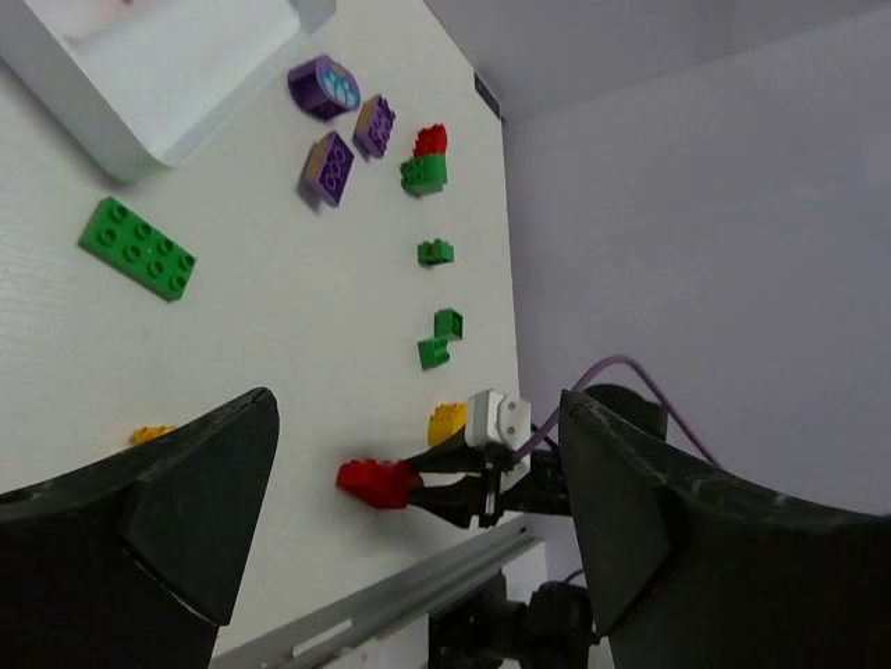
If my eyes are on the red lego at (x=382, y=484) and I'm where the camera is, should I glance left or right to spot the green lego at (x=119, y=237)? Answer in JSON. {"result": "left"}
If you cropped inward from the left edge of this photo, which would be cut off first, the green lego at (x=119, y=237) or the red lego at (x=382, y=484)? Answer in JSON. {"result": "the green lego"}
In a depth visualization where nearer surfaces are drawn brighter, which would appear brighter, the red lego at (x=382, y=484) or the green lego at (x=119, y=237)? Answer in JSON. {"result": "the green lego"}
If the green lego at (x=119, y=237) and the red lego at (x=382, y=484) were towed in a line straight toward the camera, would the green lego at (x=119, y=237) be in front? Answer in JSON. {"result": "yes"}
